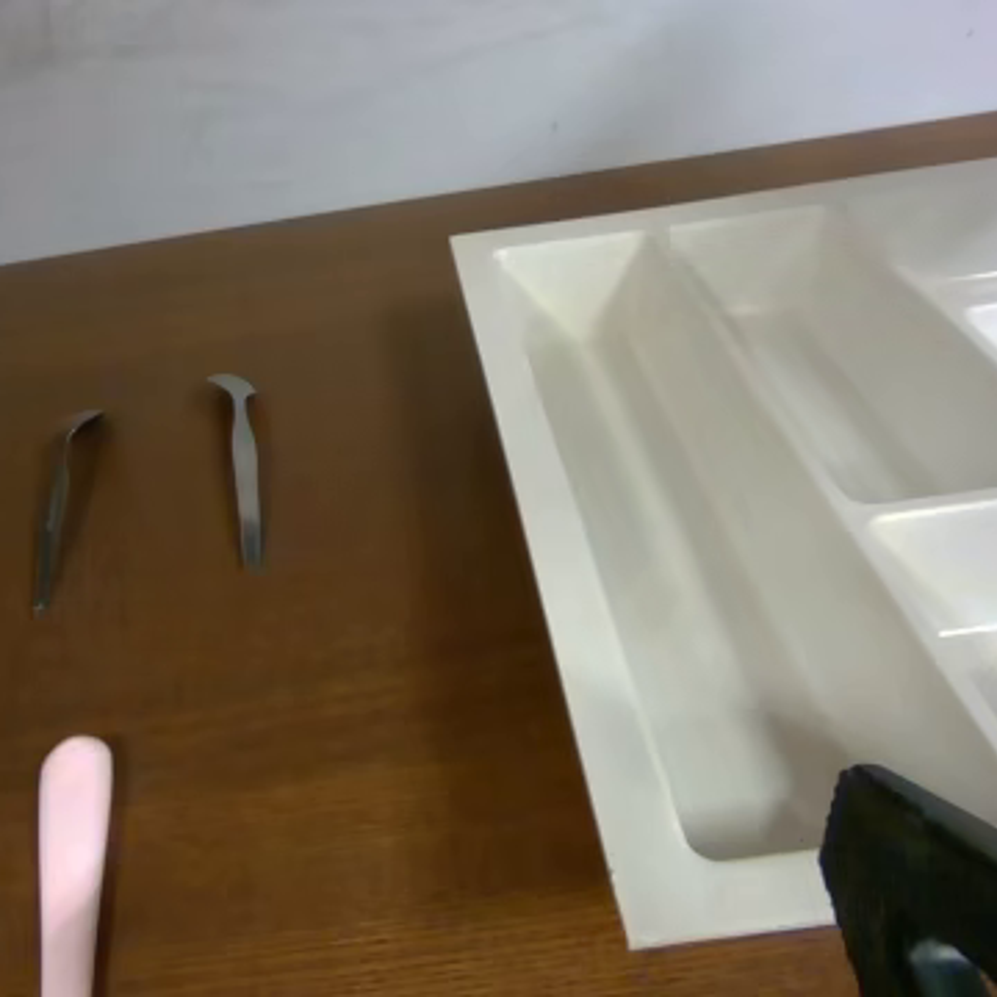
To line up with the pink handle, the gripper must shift left.
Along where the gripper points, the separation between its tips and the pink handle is 5.4in.
